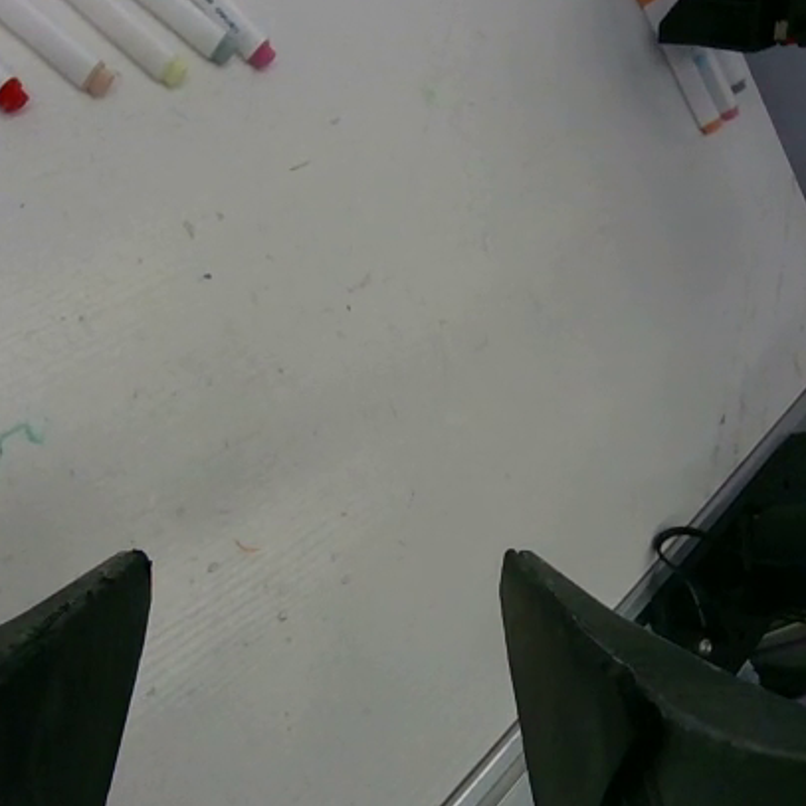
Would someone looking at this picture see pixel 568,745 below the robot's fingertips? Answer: yes
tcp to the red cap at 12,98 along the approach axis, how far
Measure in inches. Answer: 7.6 in
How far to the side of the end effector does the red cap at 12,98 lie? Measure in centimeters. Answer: 12.2 cm left
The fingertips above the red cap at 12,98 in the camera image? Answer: no
